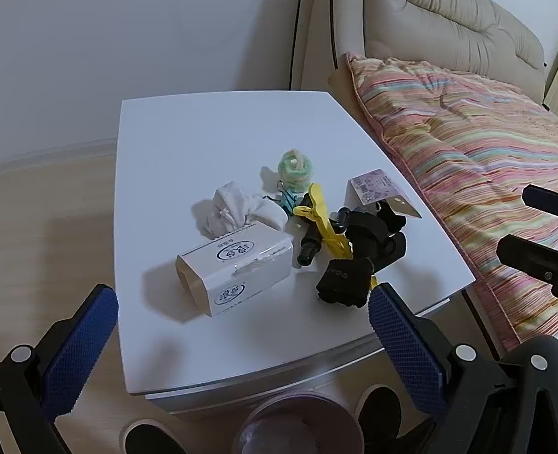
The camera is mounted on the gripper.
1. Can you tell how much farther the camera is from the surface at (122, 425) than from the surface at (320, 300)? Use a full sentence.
From the viewpoint, the surface at (122, 425) is farther than the surface at (320, 300) by approximately 9.7 inches.
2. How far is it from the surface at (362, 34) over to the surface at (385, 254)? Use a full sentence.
A string stretched from the surface at (362, 34) to the surface at (385, 254) would measure 28.9 inches.
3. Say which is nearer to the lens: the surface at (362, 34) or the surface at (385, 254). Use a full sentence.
For the surface at (362, 34) versus the surface at (385, 254), closer to the camera is the surface at (385, 254).
